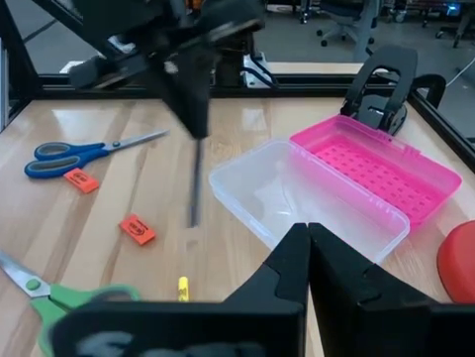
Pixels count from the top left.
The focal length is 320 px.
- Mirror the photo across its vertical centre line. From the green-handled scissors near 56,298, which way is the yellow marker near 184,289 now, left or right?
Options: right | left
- left
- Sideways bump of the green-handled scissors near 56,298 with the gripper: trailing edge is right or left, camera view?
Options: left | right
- right
